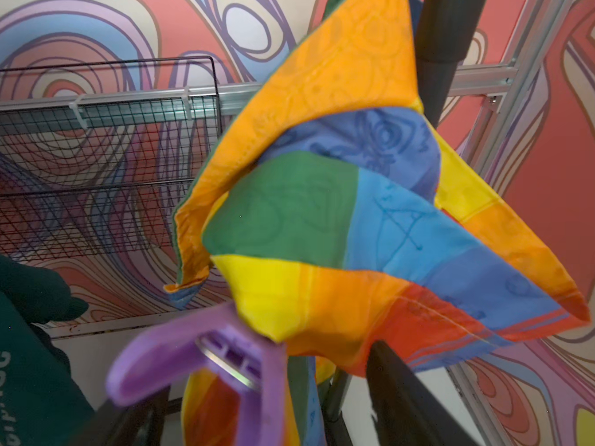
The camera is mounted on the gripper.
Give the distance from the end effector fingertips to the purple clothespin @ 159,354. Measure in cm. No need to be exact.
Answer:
4 cm
